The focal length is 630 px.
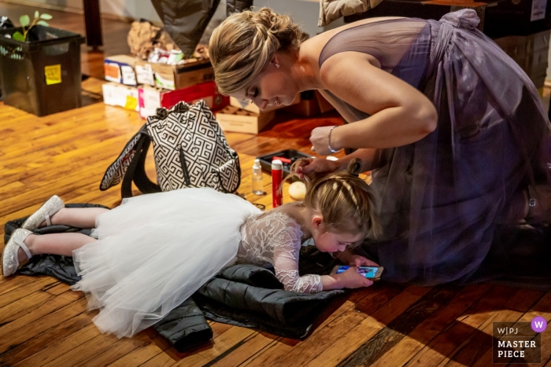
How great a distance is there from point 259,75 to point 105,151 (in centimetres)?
155

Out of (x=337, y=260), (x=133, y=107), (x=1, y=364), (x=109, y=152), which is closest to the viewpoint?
(x=1, y=364)

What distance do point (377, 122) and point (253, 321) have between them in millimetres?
673

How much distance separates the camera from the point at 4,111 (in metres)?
3.63

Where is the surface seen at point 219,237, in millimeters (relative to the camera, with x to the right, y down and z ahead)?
(-171, 165, 1908)

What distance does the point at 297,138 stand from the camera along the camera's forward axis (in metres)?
3.27

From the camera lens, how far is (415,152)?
5.97 ft

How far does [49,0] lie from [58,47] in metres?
3.09

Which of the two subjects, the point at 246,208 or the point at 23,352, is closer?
the point at 23,352

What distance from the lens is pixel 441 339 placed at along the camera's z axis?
67.6 inches

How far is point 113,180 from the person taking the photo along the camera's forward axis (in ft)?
8.36

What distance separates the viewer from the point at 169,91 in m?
3.42

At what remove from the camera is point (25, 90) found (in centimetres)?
356

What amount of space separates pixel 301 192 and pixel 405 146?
29.5 inches

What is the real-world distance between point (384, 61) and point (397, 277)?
0.67 m

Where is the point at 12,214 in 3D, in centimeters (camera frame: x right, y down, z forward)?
(-102, 12, 244)

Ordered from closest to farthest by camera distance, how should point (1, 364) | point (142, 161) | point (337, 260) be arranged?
1. point (1, 364)
2. point (337, 260)
3. point (142, 161)

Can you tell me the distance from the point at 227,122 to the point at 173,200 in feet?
4.48

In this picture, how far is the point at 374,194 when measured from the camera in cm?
192

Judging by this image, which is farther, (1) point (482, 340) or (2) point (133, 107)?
(2) point (133, 107)

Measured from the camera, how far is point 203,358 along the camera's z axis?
1659 mm

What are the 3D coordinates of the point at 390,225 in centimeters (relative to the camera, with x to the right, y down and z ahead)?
(35, 13, 192)
